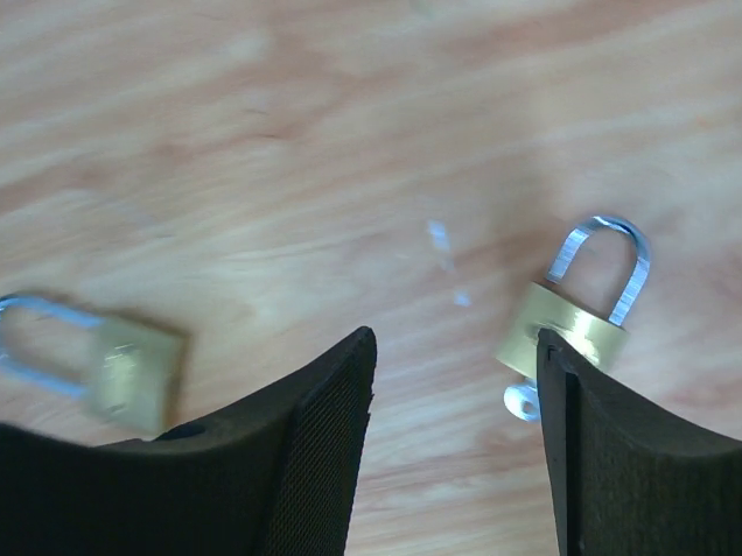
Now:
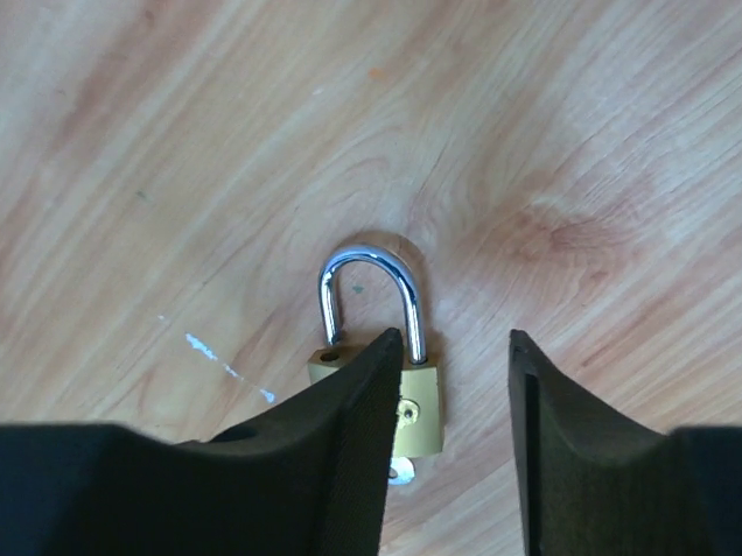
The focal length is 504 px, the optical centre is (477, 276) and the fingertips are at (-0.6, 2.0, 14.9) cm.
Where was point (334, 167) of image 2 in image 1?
[633, 161]
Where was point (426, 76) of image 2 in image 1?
[731, 140]
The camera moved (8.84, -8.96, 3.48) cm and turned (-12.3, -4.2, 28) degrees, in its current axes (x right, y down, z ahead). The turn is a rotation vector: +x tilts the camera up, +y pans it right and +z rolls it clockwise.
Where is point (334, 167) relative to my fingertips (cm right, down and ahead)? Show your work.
Same point in image 1: (633, 161)
Lens distortion: small
With the camera's turn undone = (633, 161) rotated by (12.3, 4.2, -28) degrees = (580, -39)
Shift in x = 580 - 334 = 246 px
Pixels from centre = 580 - 477 = 103 px
Depth = (focal length * move right - pixels from centre * move ahead) / shift = (504 * 8.84 - 103 * 3.48) / 246 = (4455.36 - 358.44) / 246 = 4096.92 / 246 = 16.7 cm
Right of the camera = (x - centre x) * depth / focal length = (334 - 477) * 16.7 / 504 = -4.7 cm
Down from the camera = (y - centre y) * depth / focal length = (167 - 276) * 16.7 / 504 = -3.6 cm
Offset = (right, down, depth) - fingertips = (-4.7, -3.6, 16.7) - (-0.6, 2.0, 14.9) = (-4.1, -5.6, 1.8) cm
If I closed now, would that point be between the fingertips? no
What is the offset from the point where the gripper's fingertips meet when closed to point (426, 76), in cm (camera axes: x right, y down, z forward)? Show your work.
Same point in image 1: (731, 140)
Lens distortion: small
With the camera's turn undone = (731, 140) rotated by (12.3, 4.2, -28) degrees = (672, -124)
Shift in x = 672 - 426 = 246 px
Pixels from centre = 672 - 477 = 195 px
Depth = (focal length * move right - pixels from centre * move ahead) / shift = (504 * 8.84 - 195 * 3.48) / 246 = (4455.36 - 678.6) / 246 = 3776.76 / 246 = 15.4 cm
Right of the camera = (x - centre x) * depth / focal length = (426 - 477) * 15.4 / 504 = -1.6 cm
Down from the camera = (y - centre y) * depth / focal length = (76 - 276) * 15.4 / 504 = -6.1 cm
Offset = (right, down, depth) - fingertips = (-1.6, -6.1, 15.4) - (-0.6, 2.0, 14.9) = (-1.0, -8.1, 0.5) cm
If I closed now, would that point be between the fingertips? no
